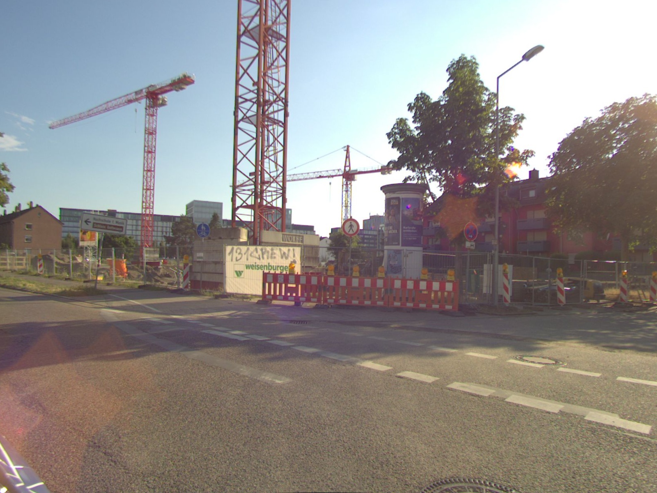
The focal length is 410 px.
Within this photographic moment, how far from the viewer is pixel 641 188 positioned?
18086 millimetres

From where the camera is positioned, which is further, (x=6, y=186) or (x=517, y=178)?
(x=6, y=186)

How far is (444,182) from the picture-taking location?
51.8 feet

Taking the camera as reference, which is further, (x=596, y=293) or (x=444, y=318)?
(x=596, y=293)

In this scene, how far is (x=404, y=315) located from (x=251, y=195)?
11.3m

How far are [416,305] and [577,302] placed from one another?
10493 millimetres

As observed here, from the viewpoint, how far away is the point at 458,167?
48.4 feet

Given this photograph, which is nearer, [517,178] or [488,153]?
[517,178]

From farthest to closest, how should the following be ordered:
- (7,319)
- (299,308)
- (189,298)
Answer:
(189,298), (299,308), (7,319)

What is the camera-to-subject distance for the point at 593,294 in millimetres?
19297

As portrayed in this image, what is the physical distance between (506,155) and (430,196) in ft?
10.4

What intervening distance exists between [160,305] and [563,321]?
1218 centimetres

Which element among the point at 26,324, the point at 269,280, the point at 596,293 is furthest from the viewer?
the point at 596,293

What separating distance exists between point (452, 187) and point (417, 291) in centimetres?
363

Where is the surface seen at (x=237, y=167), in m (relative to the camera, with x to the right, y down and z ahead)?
(-4.77, -4.01, 21.31)

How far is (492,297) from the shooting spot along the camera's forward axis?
14.9 metres

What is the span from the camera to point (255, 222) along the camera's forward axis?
65.8 feet

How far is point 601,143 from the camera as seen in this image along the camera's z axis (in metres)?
22.0

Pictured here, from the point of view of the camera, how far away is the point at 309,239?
67.4ft

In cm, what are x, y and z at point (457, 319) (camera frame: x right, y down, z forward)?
(367, 201, 1169)

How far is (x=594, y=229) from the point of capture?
22150 mm

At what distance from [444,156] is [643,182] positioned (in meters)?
13.6

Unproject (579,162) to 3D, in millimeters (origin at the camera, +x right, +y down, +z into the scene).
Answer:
(13639, -4411, 22310)
